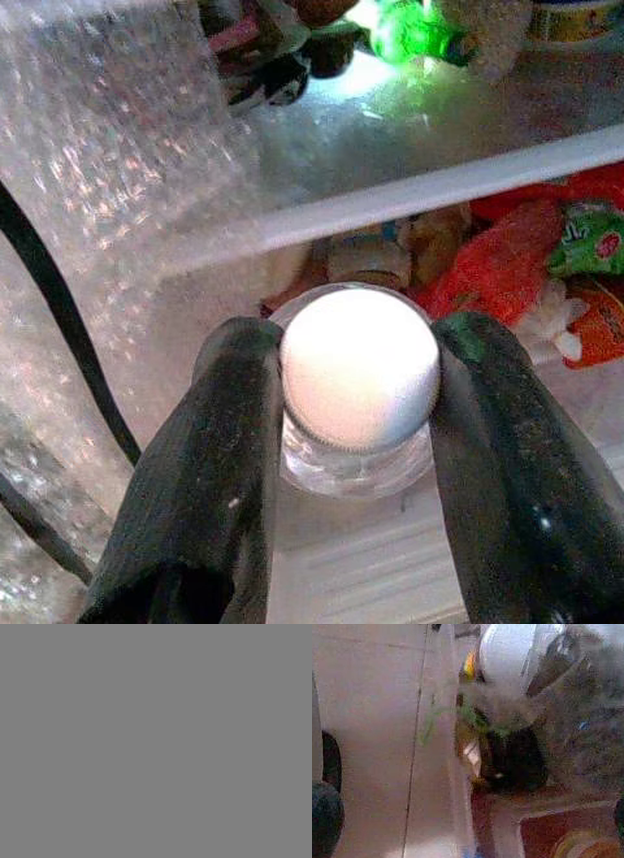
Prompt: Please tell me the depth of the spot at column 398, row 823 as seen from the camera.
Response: 56.0 cm

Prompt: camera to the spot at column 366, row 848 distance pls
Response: 55.6 cm

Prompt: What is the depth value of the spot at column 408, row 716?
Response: 56.9 cm

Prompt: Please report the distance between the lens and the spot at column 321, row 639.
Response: 54.3 cm

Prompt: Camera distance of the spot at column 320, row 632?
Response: 54.1 cm

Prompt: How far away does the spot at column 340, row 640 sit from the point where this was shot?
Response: 54.8 cm

